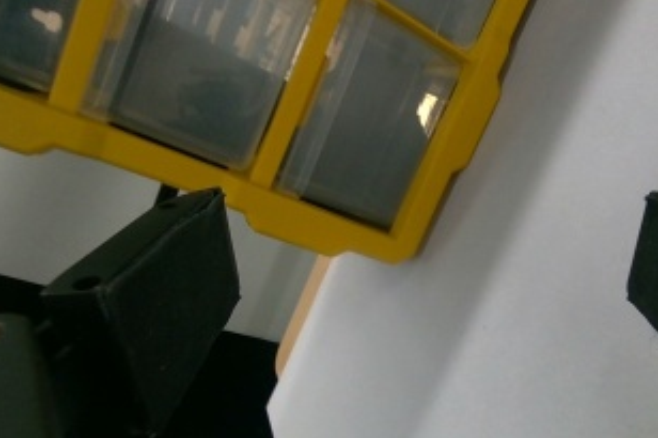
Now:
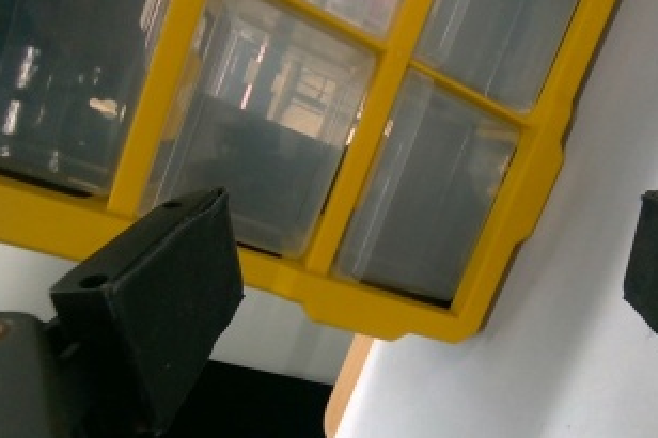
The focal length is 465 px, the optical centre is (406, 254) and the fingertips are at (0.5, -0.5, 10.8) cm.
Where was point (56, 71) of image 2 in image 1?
out of view
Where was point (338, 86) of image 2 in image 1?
[287, 1]
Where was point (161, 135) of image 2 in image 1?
[103, 38]
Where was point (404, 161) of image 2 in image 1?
[348, 80]
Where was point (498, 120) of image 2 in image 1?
[439, 52]
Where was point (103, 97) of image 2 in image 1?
[46, 8]
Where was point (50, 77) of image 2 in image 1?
out of view
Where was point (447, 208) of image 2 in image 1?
[388, 134]
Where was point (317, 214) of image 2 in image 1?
[262, 129]
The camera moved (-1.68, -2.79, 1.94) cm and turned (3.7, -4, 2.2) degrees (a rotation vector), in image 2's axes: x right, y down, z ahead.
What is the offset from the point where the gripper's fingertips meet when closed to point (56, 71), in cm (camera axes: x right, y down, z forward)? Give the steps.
In image 1: out of view, so can't triangulate
Depth by eye ≈ 19.5 cm
Right of the camera ≈ -14.8 cm
Down from the camera ≈ -7.8 cm
From the fingertips = (right, down, depth) − fingertips = (-14.8, -7.8, 19.5) − (0.5, -0.5, 10.8) = (-15.3, -7.3, 8.7) cm
Between the fingers? no
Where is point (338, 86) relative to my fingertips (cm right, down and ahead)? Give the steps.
In image 1: (287, 1)
Lens distortion: small
Without the rotation = (287, 1) rotated by (-3.7, 4, -2.2) degrees = (316, 46)
Shift in y = 46 − 86 = -40 px
Pixels from centre = 46 − 254 = -208 px
Depth = (focal length × move down − pixels from centre × move ahead) ÷ shift = (465 × (-2.79) − (-208) × 1.94) ÷ (-40) = (-1297.35 − (-403.52)) ÷ (-40) = -893.83 ÷ (-40) = 22.3 cm
Right of the camera = (x − centre x) × depth ÷ focal length = (338 − 406) × 22.3 ÷ 465 = -3.3 cm
Down from the camera = (y − centre y) × depth ÷ focal length = (86 − 254) × 22.3 ÷ 465 = -8.1 cm
From the fingertips = (right, down, depth) − fingertips = (-3.3, -8.1, 22.3) − (0.5, -0.5, 10.8) = (-3.8, -7.6, 11.5) cm
Between the fingers? no
